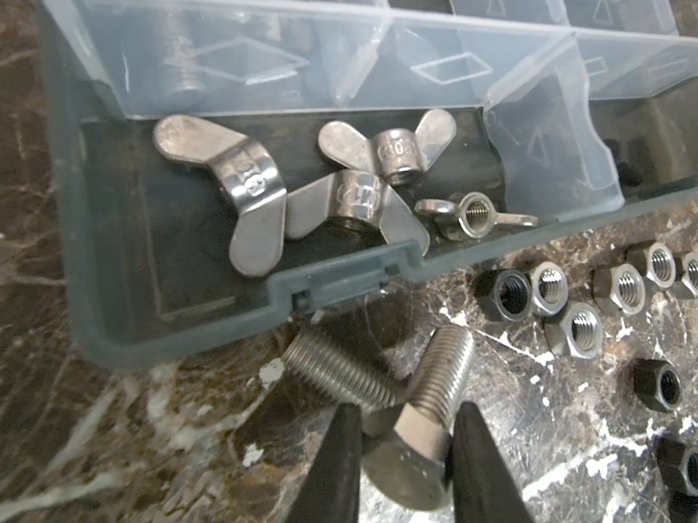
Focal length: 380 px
Q: How far is the fingertip position from the silver bolt at <315, 357>?
A: 1.6 inches.
